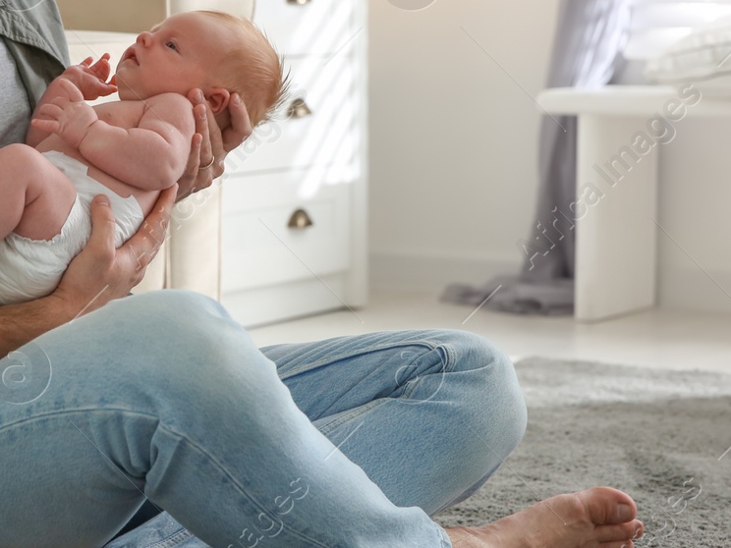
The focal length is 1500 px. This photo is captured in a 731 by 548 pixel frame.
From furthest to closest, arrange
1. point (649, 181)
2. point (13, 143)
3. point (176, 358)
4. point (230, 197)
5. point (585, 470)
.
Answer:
point (649, 181), point (230, 197), point (585, 470), point (13, 143), point (176, 358)

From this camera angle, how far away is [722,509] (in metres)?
1.76

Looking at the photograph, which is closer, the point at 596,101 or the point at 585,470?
the point at 585,470

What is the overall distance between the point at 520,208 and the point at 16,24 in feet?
7.53

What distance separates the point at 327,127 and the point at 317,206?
0.17 meters

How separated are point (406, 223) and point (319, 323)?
73cm

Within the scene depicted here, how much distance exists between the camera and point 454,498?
145 centimetres

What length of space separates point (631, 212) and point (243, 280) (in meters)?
0.91

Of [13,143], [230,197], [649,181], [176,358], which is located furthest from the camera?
[649,181]

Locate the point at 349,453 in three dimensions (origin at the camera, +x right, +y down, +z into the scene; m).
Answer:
(-0.02, 0.16, 1.34)

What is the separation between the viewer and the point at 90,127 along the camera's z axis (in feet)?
4.38

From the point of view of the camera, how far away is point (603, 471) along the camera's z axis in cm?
192

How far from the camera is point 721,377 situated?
255 centimetres

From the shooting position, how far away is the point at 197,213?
6.38 ft

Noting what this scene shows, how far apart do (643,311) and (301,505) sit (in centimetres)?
227

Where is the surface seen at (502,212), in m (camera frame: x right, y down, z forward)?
(0.32, -0.15, 3.63)

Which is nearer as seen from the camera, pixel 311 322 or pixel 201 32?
pixel 201 32

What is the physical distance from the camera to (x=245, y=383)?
3.74ft

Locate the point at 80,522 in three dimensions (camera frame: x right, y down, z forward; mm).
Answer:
(-229, 200, 1204)

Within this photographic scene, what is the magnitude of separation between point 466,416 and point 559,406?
901mm

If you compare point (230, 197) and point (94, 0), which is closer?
point (94, 0)

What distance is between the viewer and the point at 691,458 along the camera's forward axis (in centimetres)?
200

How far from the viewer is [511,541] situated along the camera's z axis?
1426 millimetres
